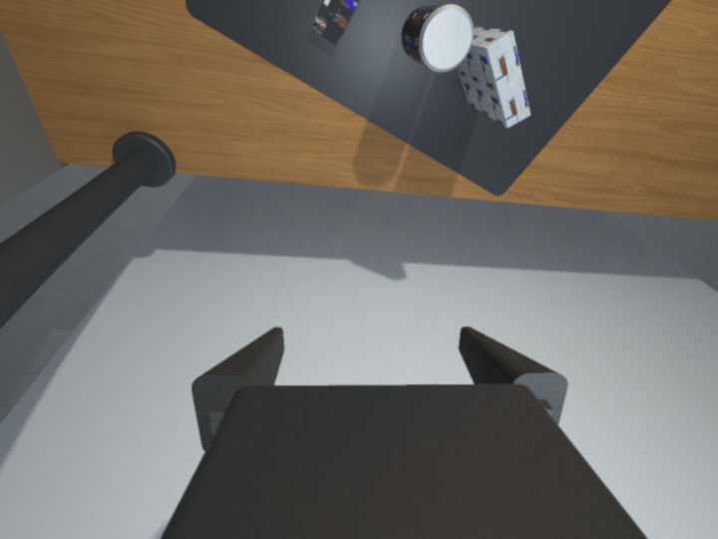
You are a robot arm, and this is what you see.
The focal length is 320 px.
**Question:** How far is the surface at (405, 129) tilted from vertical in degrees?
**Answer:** 90

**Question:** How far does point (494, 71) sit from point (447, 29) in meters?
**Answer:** 0.073

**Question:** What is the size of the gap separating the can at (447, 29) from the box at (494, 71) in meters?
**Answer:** 0.006

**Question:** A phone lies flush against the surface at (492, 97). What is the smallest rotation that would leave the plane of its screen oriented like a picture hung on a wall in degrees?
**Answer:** 0

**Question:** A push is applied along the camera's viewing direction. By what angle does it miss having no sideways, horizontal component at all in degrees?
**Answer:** 39

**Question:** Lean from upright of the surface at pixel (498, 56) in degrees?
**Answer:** 90

